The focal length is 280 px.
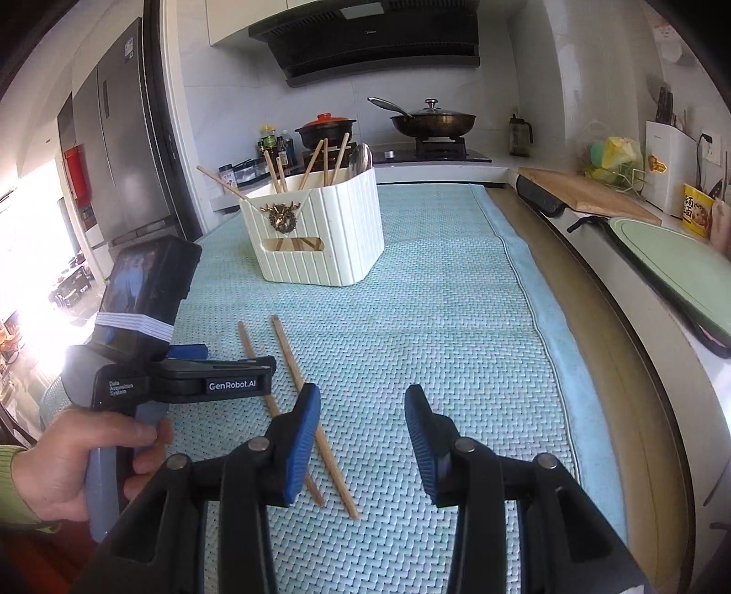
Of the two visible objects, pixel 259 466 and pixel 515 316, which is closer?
pixel 259 466

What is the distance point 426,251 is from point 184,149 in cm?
92.7

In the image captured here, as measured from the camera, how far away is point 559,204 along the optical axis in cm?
34.2

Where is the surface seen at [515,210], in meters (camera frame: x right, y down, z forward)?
(0.331, -0.226, 0.506)

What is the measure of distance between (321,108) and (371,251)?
3.918ft

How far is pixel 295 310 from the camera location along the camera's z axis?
314mm

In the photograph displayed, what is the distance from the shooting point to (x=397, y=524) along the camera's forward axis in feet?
0.421

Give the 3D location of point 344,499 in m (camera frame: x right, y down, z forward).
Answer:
(-0.010, 0.111, 0.144)

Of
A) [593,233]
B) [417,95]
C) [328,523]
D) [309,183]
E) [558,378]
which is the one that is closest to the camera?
[328,523]

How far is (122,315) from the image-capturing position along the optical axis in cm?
11.7

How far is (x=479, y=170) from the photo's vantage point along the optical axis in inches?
25.74

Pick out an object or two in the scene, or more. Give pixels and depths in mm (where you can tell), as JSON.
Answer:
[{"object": "clay pot", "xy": [326, 130], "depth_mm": 881}, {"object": "green tray", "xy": [675, 270]}, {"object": "wok", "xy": [432, 121], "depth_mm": 741}, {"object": "wooden cutting board", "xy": [590, 192]}, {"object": "cream utensil holder", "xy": [315, 247], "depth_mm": 318}]

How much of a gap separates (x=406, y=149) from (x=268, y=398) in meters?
1.267

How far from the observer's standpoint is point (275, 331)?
0.295 metres

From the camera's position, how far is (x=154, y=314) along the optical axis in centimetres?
12.3

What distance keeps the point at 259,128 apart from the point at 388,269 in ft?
4.144

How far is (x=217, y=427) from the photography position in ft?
0.651

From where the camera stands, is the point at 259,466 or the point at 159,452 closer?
the point at 259,466
